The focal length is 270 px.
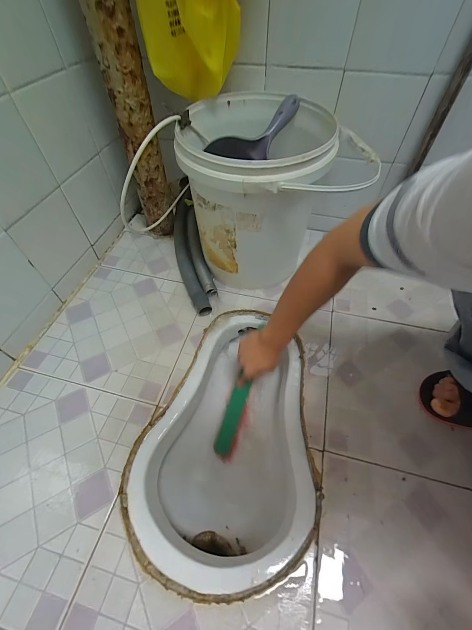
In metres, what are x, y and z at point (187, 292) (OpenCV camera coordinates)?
(-0.114, -0.055, 0.642)

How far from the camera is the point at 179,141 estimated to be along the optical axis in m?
0.449

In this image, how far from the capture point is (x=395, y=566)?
362 mm

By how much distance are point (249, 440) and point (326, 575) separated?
26.0 cm

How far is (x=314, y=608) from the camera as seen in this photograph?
341 millimetres

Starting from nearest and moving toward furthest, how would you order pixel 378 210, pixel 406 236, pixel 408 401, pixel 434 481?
pixel 406 236 < pixel 378 210 < pixel 434 481 < pixel 408 401

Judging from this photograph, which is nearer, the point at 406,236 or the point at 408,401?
the point at 406,236

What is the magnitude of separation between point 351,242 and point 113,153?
0.625 metres

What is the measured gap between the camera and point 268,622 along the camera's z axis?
0.332 metres

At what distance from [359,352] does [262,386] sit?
225 millimetres

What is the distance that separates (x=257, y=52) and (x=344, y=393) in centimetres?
74.3

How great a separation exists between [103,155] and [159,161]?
0.464 ft

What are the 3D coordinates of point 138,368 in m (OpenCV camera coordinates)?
(-0.195, 0.106, 0.538)

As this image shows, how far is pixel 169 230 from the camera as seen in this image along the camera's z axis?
76.3 centimetres

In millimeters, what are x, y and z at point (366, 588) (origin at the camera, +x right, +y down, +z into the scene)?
(171, 356, 351)

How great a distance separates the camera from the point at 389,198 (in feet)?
0.853

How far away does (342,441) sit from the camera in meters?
0.459

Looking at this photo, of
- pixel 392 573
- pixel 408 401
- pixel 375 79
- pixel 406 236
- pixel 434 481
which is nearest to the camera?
pixel 406 236

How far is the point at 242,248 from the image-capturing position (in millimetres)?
545

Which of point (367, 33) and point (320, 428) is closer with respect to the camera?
point (320, 428)

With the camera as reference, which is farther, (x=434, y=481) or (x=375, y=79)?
(x=375, y=79)

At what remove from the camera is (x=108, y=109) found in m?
0.583

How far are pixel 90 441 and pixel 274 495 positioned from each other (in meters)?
0.364
